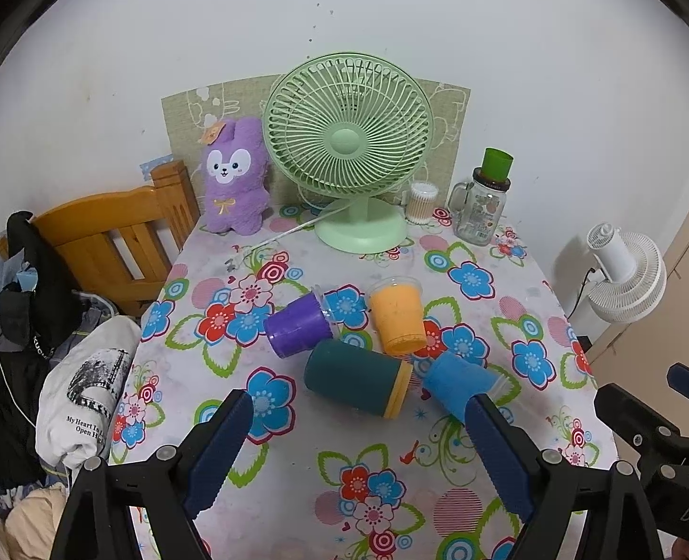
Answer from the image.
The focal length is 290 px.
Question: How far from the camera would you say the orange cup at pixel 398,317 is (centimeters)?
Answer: about 34.1 centimeters

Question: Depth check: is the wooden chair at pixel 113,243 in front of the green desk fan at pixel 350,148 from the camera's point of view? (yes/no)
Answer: no

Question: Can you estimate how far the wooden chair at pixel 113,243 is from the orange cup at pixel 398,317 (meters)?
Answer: about 0.783 meters

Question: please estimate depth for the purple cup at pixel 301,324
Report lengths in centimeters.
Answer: about 32.6 centimeters

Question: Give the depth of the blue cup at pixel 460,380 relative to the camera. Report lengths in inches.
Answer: about 10.8 inches

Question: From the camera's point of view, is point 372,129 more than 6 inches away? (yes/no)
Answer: yes

